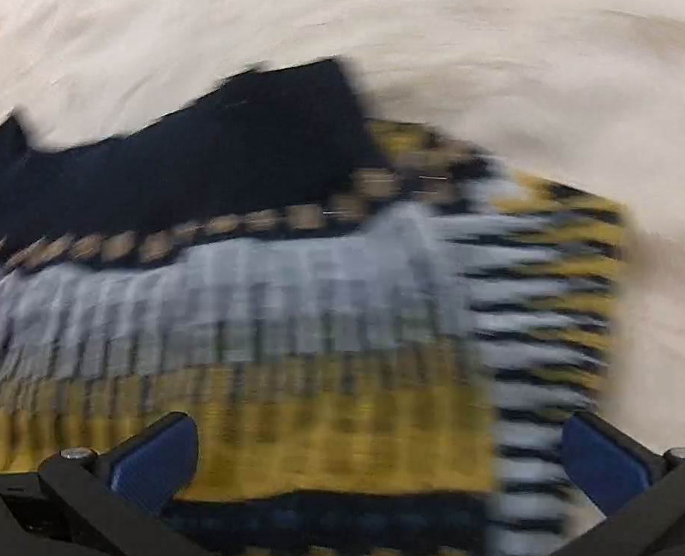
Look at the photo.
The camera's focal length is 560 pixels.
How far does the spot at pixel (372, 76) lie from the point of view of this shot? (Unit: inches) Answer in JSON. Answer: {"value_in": 9.1}
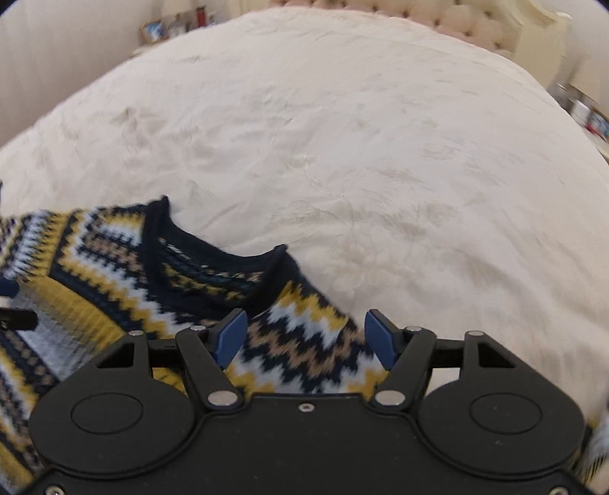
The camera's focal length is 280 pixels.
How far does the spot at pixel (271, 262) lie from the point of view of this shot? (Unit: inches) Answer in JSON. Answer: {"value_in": 8.5}
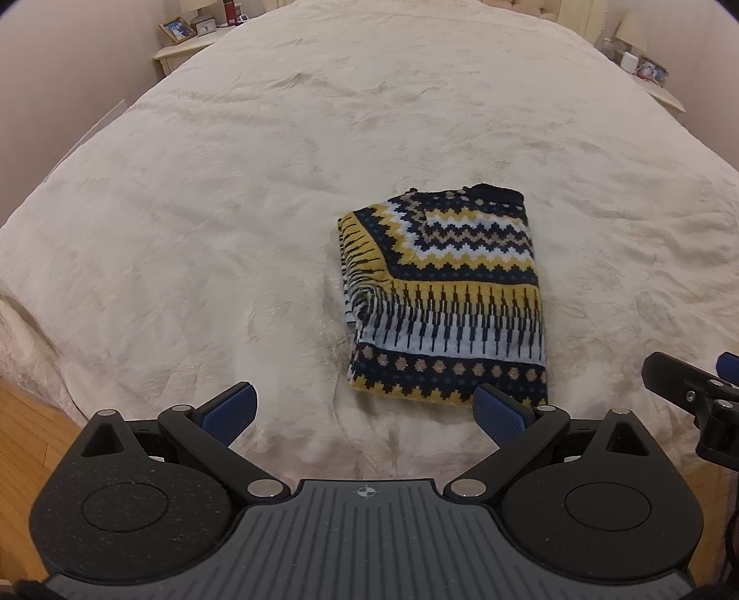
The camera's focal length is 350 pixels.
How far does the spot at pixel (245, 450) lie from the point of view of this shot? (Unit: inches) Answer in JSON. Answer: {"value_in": 10.9}
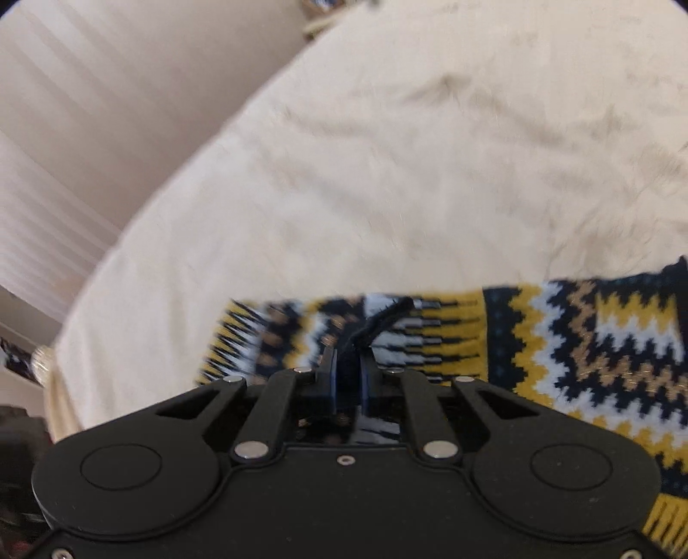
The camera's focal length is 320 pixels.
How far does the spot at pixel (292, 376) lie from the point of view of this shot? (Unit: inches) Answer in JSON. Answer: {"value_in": 3.6}
